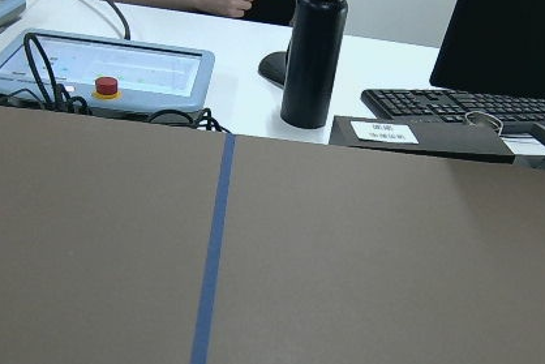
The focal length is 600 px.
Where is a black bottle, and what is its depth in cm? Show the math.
Position in the image: (321, 1)
Edge pixels: (291, 39), (339, 47)
Span in the image = sqrt((339 - 291)^2 + (47 - 39)^2) = 49 px
Physical span: about 6.6 cm
Distance from the camera = focal length * physical span / span in the image = 600 * 6.6 / 49 = 80.8 cm
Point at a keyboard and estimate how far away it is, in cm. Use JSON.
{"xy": [413, 106], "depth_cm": 96.1}
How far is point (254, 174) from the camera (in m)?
0.565
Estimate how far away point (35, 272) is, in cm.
41.6
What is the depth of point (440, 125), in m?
0.803
